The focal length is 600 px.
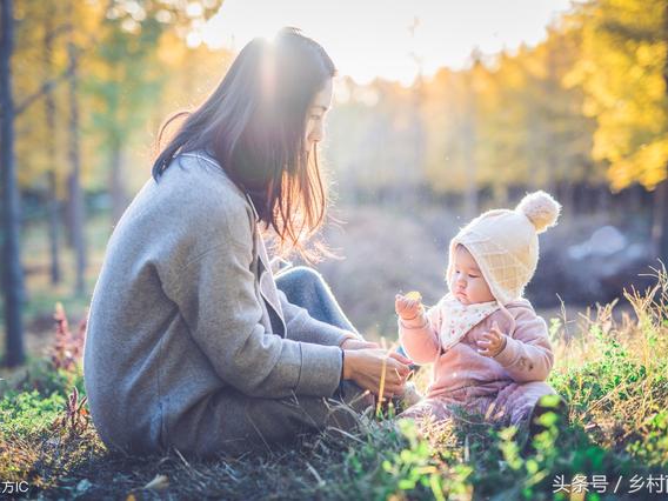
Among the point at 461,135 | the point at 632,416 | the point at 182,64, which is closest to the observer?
the point at 632,416

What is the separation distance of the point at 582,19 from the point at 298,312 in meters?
7.50

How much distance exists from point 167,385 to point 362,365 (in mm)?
753

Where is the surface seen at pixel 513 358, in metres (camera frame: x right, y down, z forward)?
(0.72, 0.43, 2.42)

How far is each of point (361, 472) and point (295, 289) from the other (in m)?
1.14

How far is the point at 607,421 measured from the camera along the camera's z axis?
2.38 meters

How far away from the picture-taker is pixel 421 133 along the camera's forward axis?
2614cm

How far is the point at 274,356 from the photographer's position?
2221mm

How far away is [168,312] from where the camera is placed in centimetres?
225

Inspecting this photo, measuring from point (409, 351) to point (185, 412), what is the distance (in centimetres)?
108

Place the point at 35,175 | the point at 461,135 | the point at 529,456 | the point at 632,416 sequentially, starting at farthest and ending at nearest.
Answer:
the point at 461,135, the point at 35,175, the point at 632,416, the point at 529,456

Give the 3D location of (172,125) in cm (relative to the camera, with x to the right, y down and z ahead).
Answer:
(-71, -55, 265)

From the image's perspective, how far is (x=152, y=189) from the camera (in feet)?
7.43

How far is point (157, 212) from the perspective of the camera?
7.15 feet

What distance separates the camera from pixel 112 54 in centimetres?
1181

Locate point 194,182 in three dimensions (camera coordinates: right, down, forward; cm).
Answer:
(-50, -24, 219)

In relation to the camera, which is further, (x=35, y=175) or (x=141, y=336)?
(x=35, y=175)

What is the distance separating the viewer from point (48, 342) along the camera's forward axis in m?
10.2

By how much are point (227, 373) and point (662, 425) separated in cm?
161

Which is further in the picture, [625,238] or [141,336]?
[625,238]

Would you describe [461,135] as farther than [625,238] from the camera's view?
Yes

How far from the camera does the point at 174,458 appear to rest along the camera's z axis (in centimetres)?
238

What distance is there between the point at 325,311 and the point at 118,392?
103 centimetres
